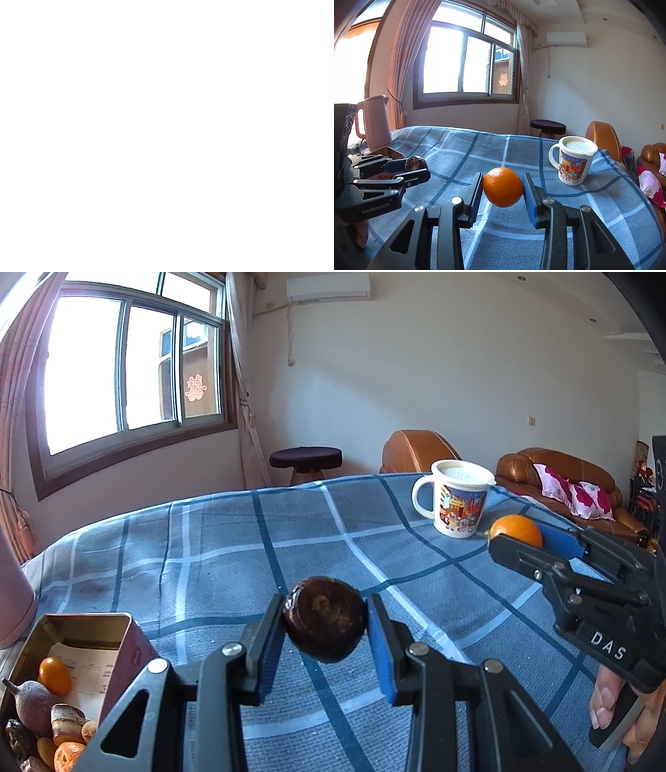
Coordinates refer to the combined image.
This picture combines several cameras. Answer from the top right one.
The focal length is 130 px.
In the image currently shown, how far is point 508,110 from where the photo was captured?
2.159 metres

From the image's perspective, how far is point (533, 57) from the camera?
213.8cm

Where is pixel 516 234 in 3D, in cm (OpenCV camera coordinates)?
(2.2, 13.4, 15.2)

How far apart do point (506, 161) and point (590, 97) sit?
219.4cm

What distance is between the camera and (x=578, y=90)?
181.4 cm

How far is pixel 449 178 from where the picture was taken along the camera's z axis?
0.272 m

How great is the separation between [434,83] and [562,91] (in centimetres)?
206.1

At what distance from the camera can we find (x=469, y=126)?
163.6 cm

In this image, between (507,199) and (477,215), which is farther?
(477,215)

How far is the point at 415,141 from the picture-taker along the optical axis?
0.409 metres

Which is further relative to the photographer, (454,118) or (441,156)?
(454,118)

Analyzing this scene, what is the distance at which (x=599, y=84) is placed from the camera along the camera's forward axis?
59.48 inches

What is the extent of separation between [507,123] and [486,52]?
4.189ft

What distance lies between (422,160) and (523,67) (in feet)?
7.692

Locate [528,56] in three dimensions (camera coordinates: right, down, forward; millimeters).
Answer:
(528, -1666, 2014)

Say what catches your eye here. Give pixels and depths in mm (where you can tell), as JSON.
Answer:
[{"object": "white lidded cartoon-print mug", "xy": [573, 162], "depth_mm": 237}, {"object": "pale pink electric kettle", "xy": [373, 122]}]

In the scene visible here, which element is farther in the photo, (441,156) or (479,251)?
(441,156)

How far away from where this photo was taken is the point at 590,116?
70.15 inches
